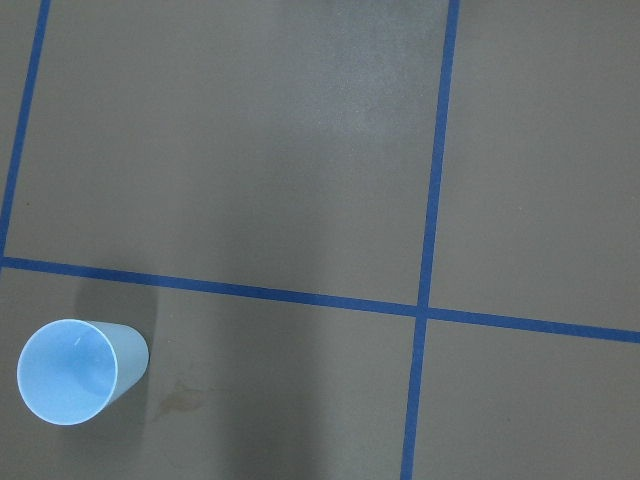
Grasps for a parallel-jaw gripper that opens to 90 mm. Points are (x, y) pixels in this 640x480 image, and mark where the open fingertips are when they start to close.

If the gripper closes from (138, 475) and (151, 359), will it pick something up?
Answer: No

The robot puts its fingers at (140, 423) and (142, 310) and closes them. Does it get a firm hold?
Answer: No

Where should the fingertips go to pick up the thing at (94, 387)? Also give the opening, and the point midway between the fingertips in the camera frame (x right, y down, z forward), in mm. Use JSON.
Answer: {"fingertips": [[101, 307], [130, 404]], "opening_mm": 90, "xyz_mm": [-183, 105, 413]}

